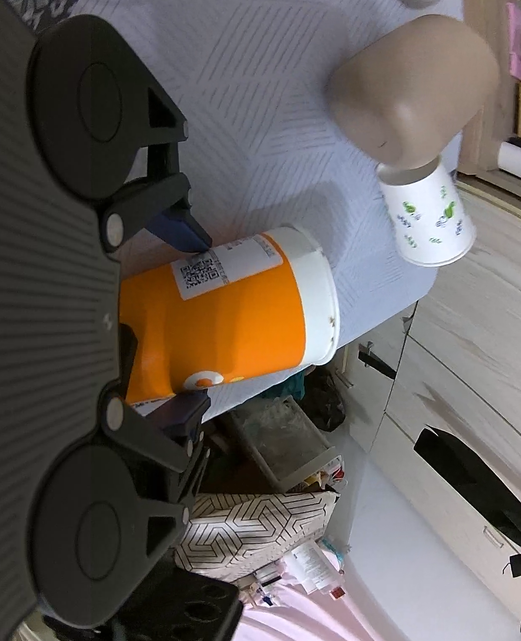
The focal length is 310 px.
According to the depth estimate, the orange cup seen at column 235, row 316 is 5.3 in from the camera.
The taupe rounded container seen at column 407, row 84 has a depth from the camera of 4.3 in.
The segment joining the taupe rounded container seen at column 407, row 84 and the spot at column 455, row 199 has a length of 4.2 in.
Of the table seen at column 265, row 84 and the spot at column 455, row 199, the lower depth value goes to the table seen at column 265, row 84.
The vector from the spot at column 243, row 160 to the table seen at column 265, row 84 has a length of 1.9 in.
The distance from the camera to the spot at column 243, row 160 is 6.4 in.
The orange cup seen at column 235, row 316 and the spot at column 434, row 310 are 23.5 in apart.
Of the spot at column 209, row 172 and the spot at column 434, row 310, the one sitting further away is the spot at column 434, row 310.
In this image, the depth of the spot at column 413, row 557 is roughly 33.1 in.
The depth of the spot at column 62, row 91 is 1.5 in.
